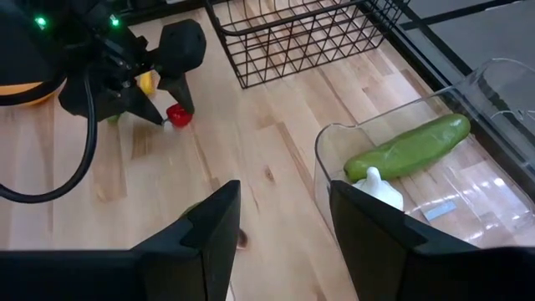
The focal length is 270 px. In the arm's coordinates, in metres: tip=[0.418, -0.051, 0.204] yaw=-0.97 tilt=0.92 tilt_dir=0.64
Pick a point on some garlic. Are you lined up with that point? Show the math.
Garlic: pixel (372, 185)
Spot straight below the gripper: (286, 272)
Offset right in the picture ≈ 0.086 m
Offset up in the picture ≈ 0.071 m
Picture right, in the arm's axes = (cos(yaw), sin(yaw)) = (cos(-0.97), sin(-0.97)) = (0.565, -0.825)
Picture up, in the arm's axes = (-sin(yaw), cos(yaw)) = (0.825, 0.565)
Move = offset right × picture right + offset up × picture up = 0.086 × (0.565, -0.825) + 0.071 × (0.825, 0.565) = (0.107, -0.031) m
Target = tip + move = (0.418, -0.051) + (0.107, -0.031) = (0.525, -0.082) m
Distance to move = √(0.107² + (-0.031)²) = 0.111 m
Lined up (within 0.02 m)? 0.111 ≥ 0.02, so no
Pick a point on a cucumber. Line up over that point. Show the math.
Cucumber: pixel (404, 155)
Spot straight below the gripper: (286, 272)
Offset right in the picture ≈ 0.133 m
Offset up in the picture ≈ 0.113 m
Picture right, in the arm's axes = (cos(yaw), sin(yaw)) = (cos(-0.97), sin(-0.97)) = (0.565, -0.825)
Picture up, in the arm's axes = (-sin(yaw), cos(yaw)) = (0.825, 0.565)
Move = offset right × picture right + offset up × picture up = 0.133 × (0.565, -0.825) + 0.113 × (0.825, 0.565) = (0.168, -0.046) m
Target = tip + move = (0.418, -0.051) + (0.168, -0.046) = (0.586, -0.097) m
Distance to move = √(0.168² + (-0.046)²) = 0.174 m
Lined up before the move (within 0.02 m)? 0.174 ≥ 0.02, so no
